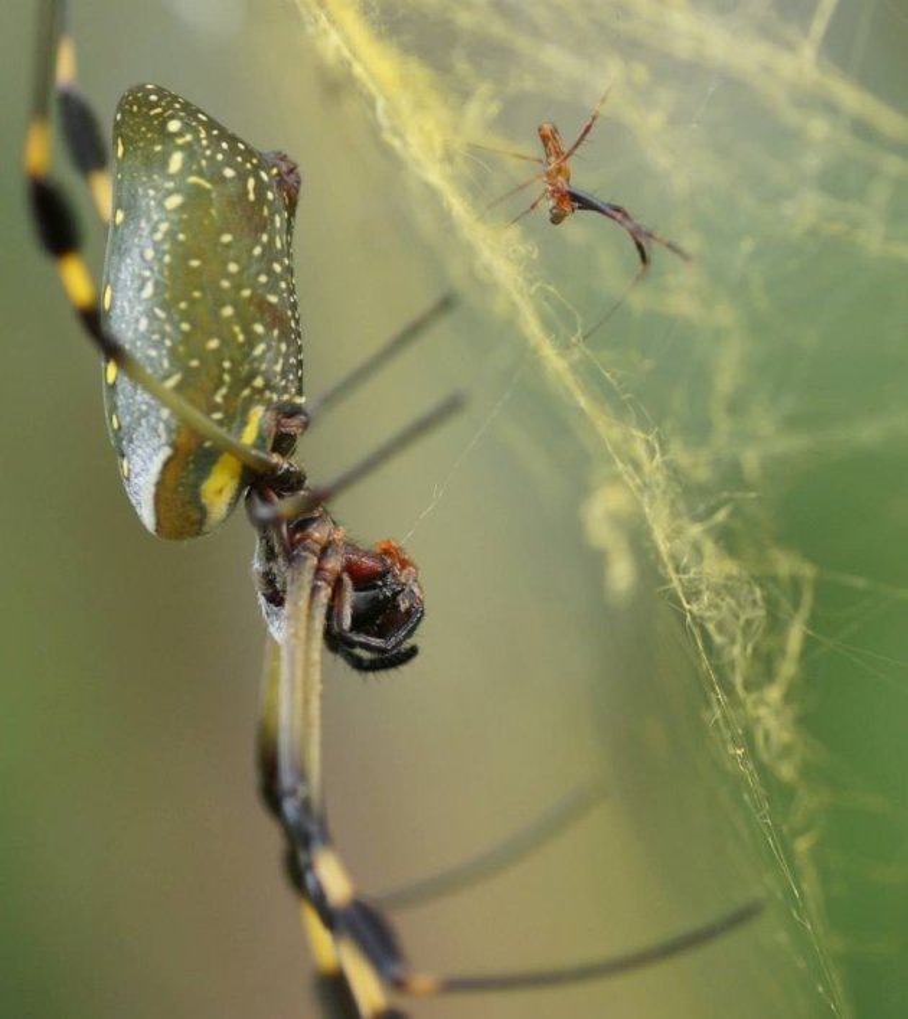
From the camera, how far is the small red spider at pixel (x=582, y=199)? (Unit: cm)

Roughly 13.4 centimeters from the viewpoint.

